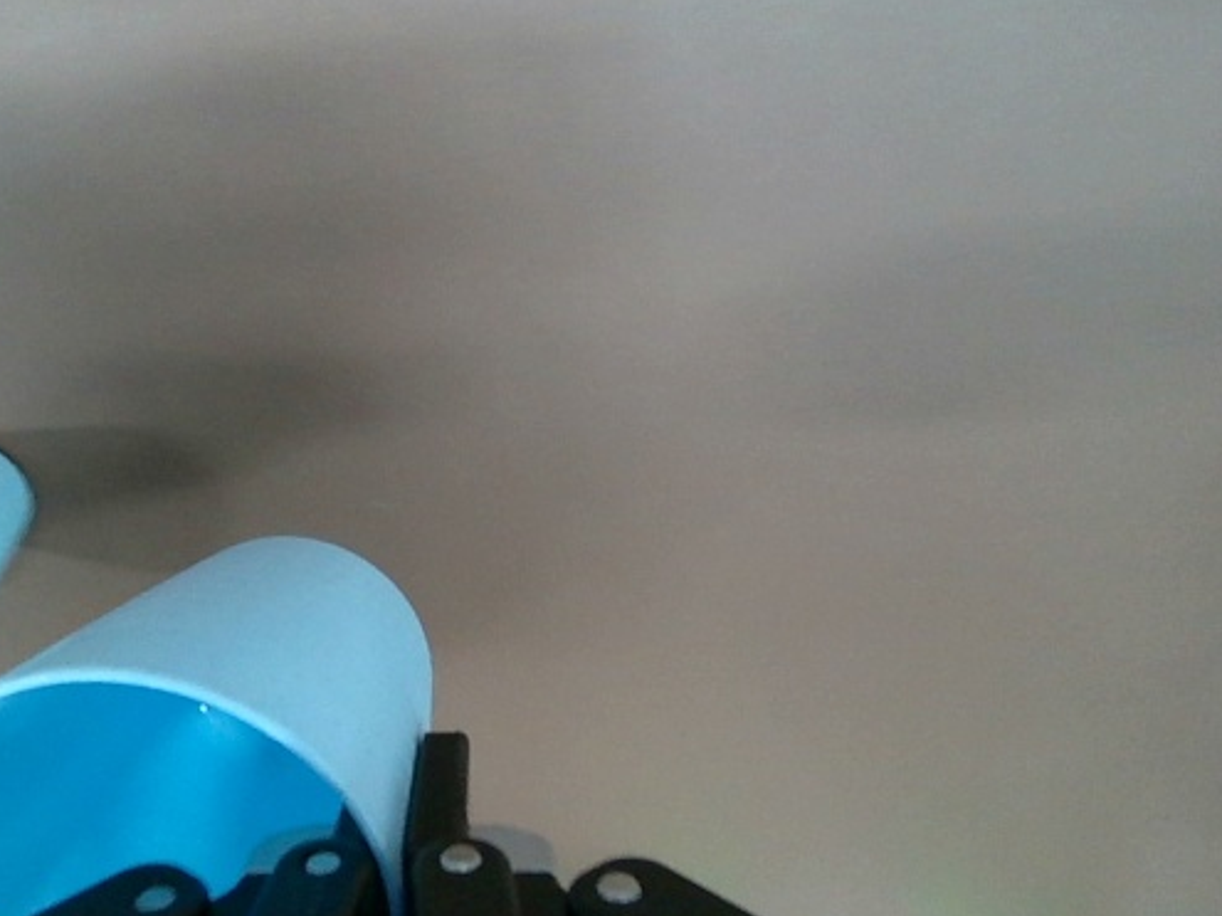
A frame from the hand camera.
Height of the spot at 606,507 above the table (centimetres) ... 0.0
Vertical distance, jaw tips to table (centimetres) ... 24.5
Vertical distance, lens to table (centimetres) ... 36.5
